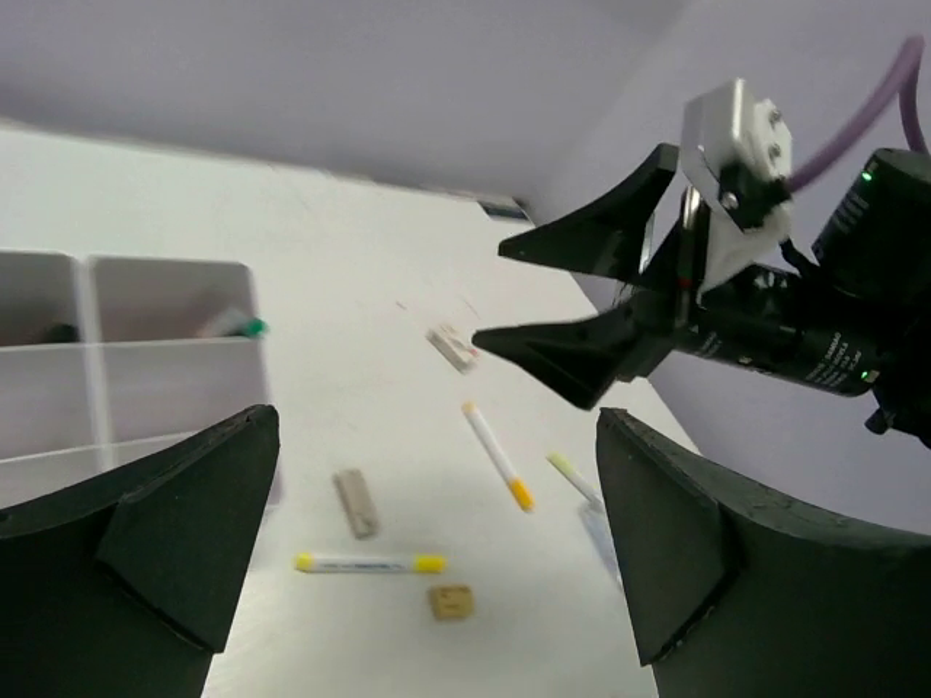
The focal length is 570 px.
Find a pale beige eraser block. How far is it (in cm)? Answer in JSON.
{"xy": [351, 480], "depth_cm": 46.4}
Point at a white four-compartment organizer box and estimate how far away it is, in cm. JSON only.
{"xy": [111, 377], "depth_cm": 32.7}
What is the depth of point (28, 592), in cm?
6.4
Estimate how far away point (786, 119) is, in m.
0.746
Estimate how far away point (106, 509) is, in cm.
8.0
